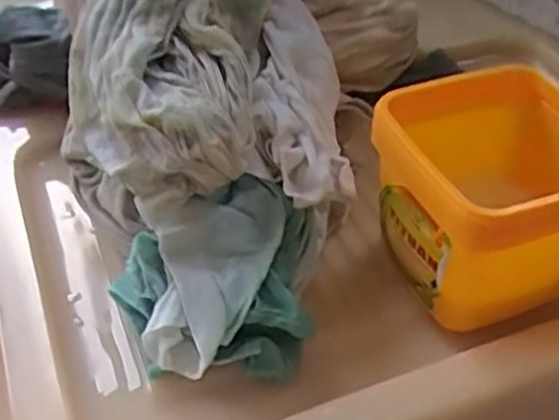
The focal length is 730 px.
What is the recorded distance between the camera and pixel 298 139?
0.45 metres

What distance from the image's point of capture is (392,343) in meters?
0.44

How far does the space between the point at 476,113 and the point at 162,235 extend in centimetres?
20.2

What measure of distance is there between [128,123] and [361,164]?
205mm

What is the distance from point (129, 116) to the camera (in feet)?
1.29

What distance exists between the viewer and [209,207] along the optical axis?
43.2 centimetres

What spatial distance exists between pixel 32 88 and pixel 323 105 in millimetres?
265

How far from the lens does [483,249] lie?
0.37m

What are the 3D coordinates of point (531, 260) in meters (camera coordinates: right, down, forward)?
(0.136, 0.027, 0.387)

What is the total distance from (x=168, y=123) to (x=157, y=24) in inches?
4.42

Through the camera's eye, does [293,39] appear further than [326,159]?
Yes

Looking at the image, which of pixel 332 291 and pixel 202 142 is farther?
pixel 332 291

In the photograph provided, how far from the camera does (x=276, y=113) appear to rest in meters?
0.45

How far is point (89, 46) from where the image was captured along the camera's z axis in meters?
0.45

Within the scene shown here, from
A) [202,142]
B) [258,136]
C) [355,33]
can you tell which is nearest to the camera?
[202,142]

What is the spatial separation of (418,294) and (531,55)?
35.7 centimetres

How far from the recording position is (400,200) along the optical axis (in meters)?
0.43

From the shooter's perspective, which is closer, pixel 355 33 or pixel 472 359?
pixel 472 359

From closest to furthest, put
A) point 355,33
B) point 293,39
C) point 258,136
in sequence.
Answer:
point 258,136
point 293,39
point 355,33

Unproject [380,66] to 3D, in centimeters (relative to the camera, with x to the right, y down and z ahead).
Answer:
(8.3, -11.7, 59.5)

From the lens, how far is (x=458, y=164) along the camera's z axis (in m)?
0.46

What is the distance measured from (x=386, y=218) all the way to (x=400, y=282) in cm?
4.0

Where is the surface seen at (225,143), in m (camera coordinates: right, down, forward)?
(-0.029, -0.036, 0.396)
